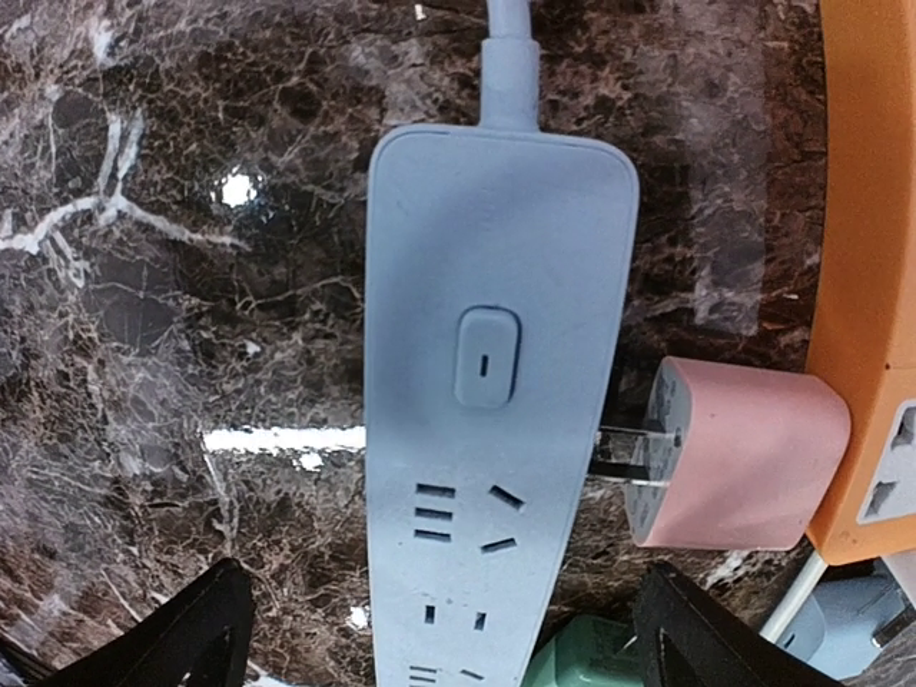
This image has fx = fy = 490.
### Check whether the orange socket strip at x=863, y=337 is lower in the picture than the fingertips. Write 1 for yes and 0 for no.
0

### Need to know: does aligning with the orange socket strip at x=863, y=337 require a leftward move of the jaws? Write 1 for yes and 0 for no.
0

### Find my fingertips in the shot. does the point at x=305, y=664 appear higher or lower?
lower

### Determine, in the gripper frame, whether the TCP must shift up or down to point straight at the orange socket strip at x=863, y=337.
up

